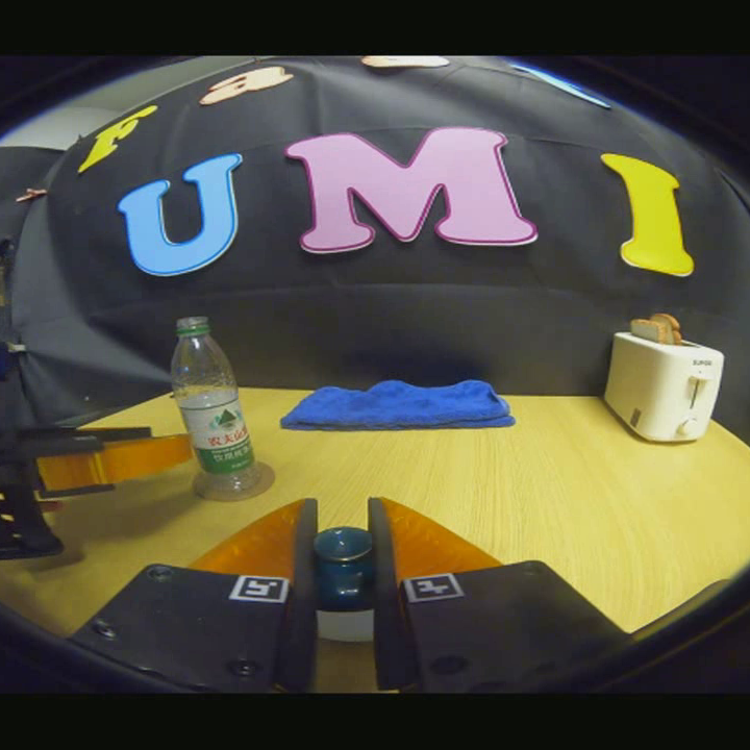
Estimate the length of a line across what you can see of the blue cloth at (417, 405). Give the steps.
Physical span ≈ 34.9 cm
Edge pixels: (298, 405), (506, 405)
Span in pixels = 506 - 298 = 208 px
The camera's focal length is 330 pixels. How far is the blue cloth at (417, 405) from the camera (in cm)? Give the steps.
Depth = focal length · physical span / span in pixels = 330 · 34.9 / 208 = 55.4 cm
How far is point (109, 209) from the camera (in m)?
0.603
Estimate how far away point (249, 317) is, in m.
0.638
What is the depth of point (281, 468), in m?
0.411
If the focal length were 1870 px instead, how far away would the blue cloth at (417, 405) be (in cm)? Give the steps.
Depth = focal length · physical span / span in pixels = 1870 · 34.9 / 208 = 313.8 cm
